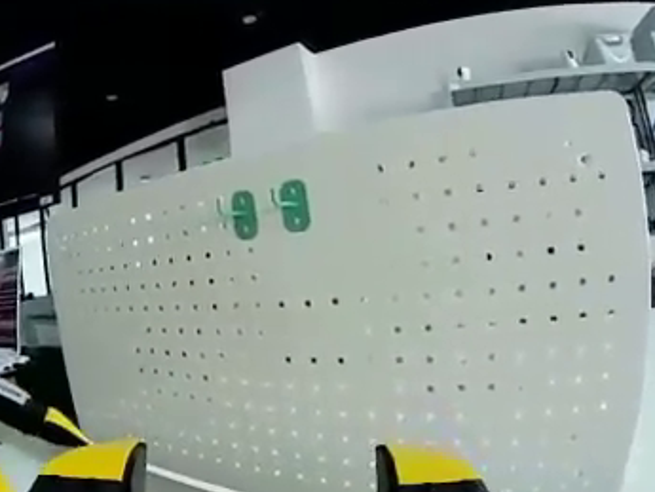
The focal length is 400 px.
Question: The spot at pixel (352, 67) is further than the spot at pixel (504, 42) by how much?
1. 18.3in 2. 37.9in
Answer: 1

Question: The spot at pixel (414, 76) is further than the spot at pixel (325, 352) by how much?
1. 134.9in 2. 93.0in
Answer: 2

Question: The spot at pixel (247, 409) is further than the spot at pixel (513, 318) by how much?
1. 3.6in 2. 2.3in 3. 5.5in 4. 8.5in
Answer: 1

Question: What's the distance to the spot at pixel (473, 225) from the camera position?
1. 23.8in 2. 11.6in 3. 48.6in 4. 5.7in
Answer: 2

Question: Compute the norm of the vector from the spot at pixel (352, 67) to the spot at pixel (513, 318).
1. 116.8in 2. 60.3in
Answer: 1

Question: Please determine how far apart the spot at pixel (325, 352) and the spot at pixel (473, 225) are.
1. 3.1in 2. 6.5in 3. 1.5in 4. 0.7in
Answer: 2

